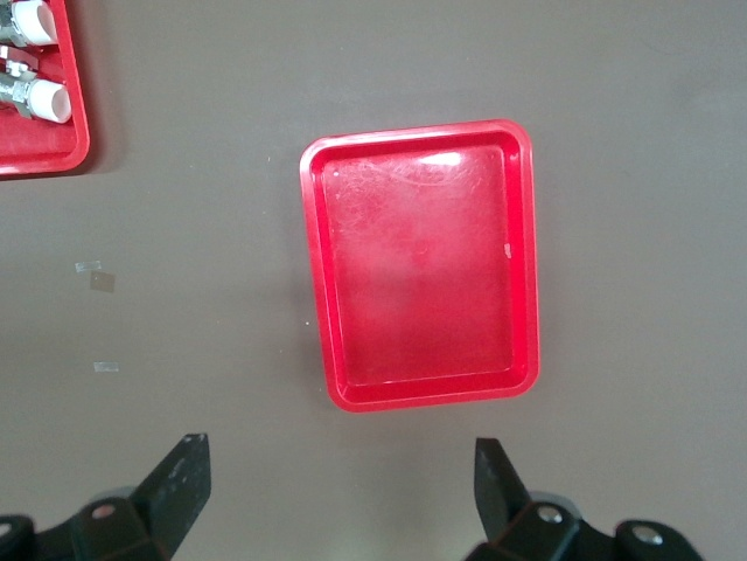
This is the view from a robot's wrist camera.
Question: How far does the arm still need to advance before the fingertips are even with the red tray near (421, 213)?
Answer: 40.1 cm

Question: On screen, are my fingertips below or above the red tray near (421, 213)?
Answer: below

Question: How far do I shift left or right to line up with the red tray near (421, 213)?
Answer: 7.0 cm to the right

